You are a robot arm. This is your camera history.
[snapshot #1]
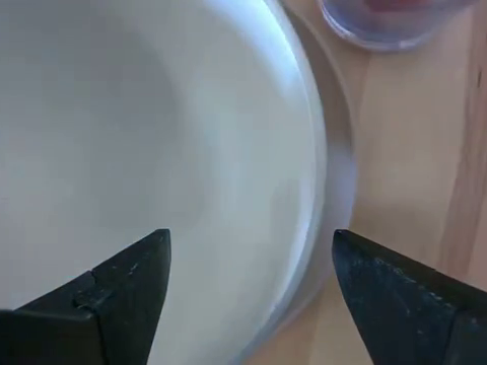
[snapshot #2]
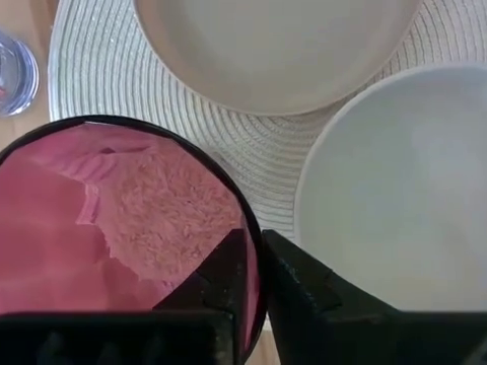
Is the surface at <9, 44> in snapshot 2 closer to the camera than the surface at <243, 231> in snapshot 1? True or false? False.
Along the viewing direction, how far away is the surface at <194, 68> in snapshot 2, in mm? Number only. 232
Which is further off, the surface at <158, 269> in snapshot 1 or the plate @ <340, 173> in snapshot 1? plate @ <340, 173> in snapshot 1
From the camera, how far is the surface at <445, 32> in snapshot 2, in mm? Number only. 227
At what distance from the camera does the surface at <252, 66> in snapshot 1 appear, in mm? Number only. 143
